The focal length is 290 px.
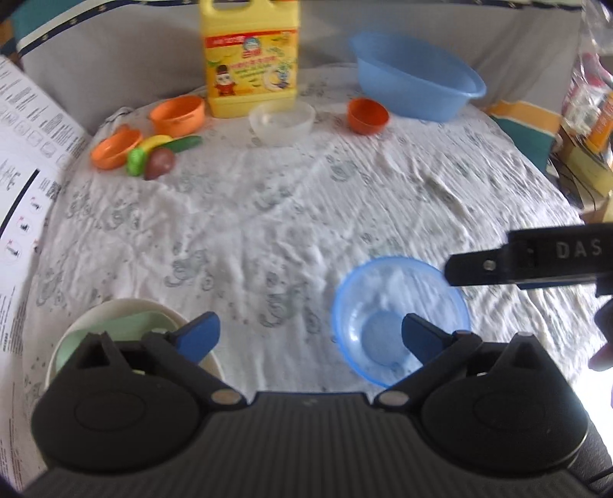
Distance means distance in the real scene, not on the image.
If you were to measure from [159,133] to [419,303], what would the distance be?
42.9cm

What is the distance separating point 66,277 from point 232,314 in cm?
21.7

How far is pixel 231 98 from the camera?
0.40 metres

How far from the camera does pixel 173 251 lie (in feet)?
0.87

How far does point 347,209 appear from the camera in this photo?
1.018 feet

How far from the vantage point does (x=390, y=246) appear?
0.28 metres

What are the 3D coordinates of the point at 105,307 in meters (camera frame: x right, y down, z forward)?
(-0.183, 0.055, 0.204)

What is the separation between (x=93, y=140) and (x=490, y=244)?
26.42 inches

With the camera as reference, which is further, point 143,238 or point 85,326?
point 143,238

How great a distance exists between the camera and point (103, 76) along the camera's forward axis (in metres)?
0.41

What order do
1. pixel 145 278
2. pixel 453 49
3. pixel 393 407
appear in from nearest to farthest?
pixel 393 407
pixel 145 278
pixel 453 49

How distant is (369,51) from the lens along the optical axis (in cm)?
48.7

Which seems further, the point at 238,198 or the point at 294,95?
the point at 294,95

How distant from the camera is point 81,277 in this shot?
241 millimetres

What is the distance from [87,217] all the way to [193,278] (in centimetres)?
20.6

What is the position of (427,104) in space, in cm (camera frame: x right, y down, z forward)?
(19.9, -23.8, 40.7)

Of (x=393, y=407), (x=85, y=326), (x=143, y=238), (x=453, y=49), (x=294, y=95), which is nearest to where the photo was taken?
(x=393, y=407)

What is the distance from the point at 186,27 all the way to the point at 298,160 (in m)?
0.39

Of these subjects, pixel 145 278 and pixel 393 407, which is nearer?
pixel 393 407

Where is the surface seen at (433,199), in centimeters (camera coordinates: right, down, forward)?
(15.7, -5.8, 33.0)

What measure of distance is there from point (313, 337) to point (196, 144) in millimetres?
319

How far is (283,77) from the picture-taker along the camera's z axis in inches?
15.46

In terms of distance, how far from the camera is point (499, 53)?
464 millimetres
